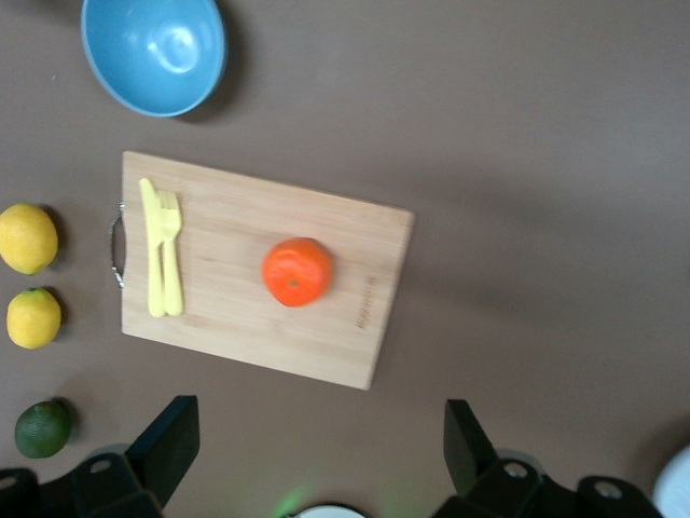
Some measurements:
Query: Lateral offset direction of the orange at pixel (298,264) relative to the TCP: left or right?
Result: left
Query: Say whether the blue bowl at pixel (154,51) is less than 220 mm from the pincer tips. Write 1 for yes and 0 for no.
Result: 0
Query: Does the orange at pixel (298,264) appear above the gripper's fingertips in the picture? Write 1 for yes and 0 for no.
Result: 1
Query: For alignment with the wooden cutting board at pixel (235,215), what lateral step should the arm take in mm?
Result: left by 119 mm
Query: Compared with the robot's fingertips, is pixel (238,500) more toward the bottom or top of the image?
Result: bottom
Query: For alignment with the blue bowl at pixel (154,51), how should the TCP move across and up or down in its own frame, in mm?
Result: left by 187 mm, up by 254 mm
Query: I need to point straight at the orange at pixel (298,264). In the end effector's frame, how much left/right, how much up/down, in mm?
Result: left by 42 mm, up by 37 mm
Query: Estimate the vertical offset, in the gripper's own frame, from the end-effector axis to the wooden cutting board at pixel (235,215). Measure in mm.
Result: up by 90 mm
